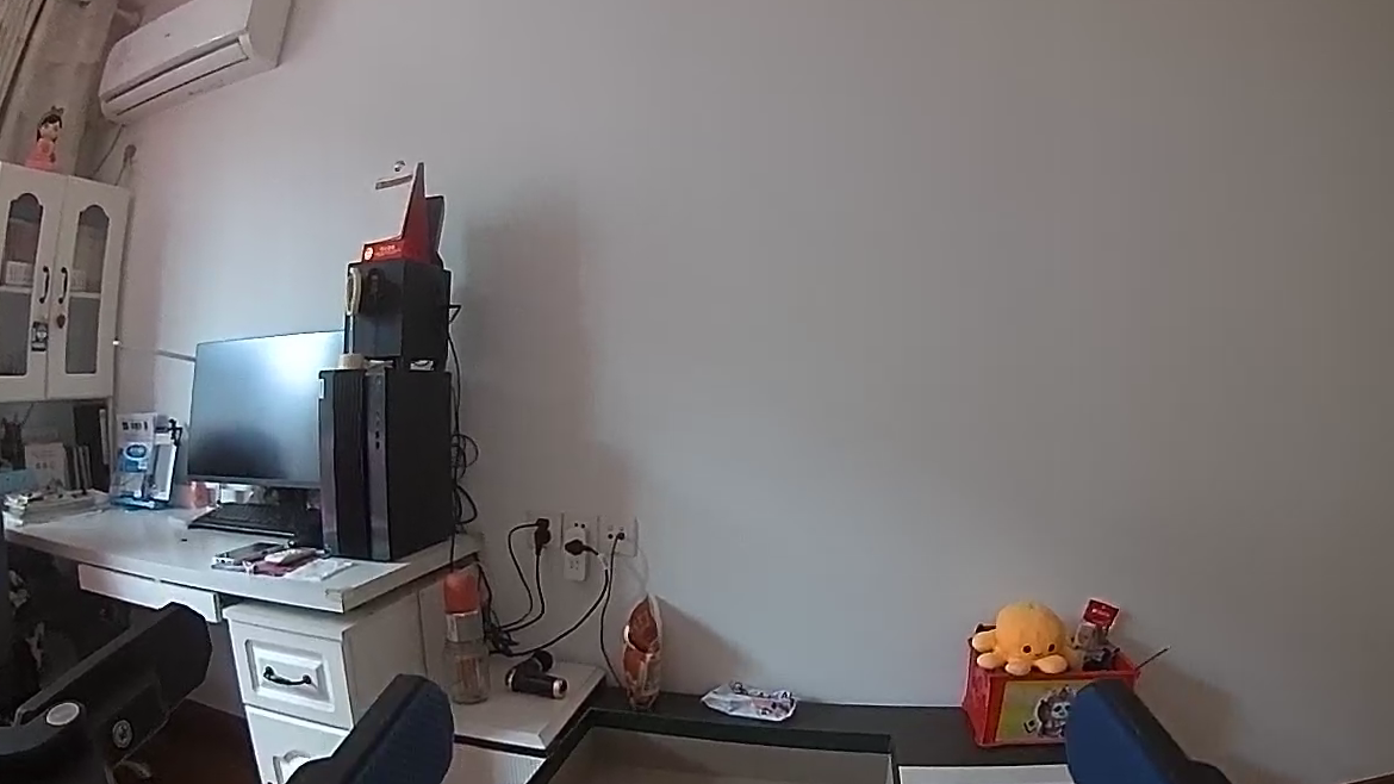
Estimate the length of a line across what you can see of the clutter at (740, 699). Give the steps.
Real span ≈ 19.4 cm
Endpoints: (705, 694), (795, 708)
Span in pixels = √((795 − 705)² + (708 − 694)²) = 91 px
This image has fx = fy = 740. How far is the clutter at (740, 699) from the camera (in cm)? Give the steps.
Depth = focal length × real span / span in pixels = 740 × 19.4 / 91 = 157.8 cm
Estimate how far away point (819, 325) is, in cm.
149.6
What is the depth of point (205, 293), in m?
1.641
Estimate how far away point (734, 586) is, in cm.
155.0
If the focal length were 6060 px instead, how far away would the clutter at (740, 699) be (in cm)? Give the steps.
Depth = focal length × real span / span in pixels = 6060 × 19.4 / 91 = 1291.9 cm
